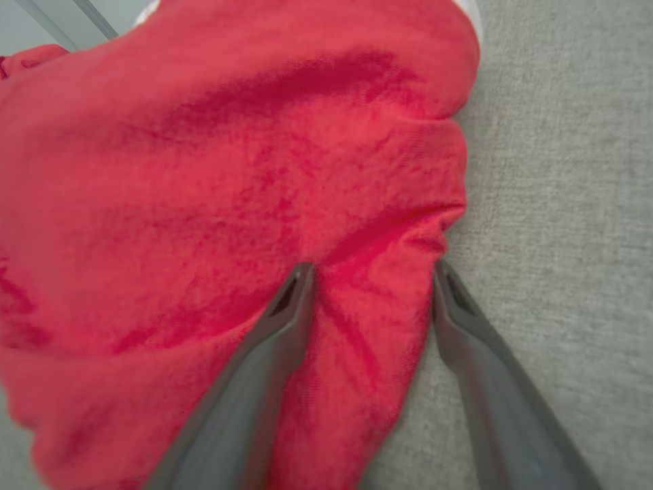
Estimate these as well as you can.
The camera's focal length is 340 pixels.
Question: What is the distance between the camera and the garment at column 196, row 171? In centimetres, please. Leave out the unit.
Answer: 10.4

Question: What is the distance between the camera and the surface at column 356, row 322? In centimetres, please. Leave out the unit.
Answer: 9.2

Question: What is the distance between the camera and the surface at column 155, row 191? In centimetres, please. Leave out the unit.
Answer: 10.4

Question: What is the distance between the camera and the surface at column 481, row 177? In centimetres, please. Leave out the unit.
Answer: 9.9

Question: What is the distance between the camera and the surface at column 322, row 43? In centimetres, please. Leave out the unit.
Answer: 9.5

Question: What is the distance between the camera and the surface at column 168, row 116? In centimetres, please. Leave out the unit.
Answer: 10.2

